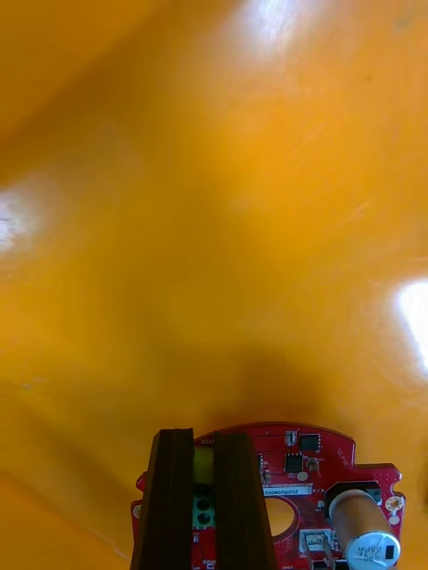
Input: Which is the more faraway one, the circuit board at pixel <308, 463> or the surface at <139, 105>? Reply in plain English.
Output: As for the circuit board at pixel <308, 463> and the surface at <139, 105>, the farther away is the circuit board at pixel <308, 463>.
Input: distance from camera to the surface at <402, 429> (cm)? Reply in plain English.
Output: The range from the camera to the surface at <402, 429> is 14 centimetres.
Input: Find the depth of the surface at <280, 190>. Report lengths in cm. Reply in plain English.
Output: The surface at <280, 190> appears at a camera distance of 10 centimetres.
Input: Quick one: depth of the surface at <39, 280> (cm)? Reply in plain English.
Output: The depth at the surface at <39, 280> is 11 centimetres.
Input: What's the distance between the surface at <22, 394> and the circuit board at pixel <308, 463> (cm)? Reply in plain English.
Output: distance from the surface at <22, 394> to the circuit board at pixel <308, 463> is roughly 11 centimetres
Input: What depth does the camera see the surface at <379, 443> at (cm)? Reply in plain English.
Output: Along the camera's viewing axis, the surface at <379, 443> is 14 centimetres out.
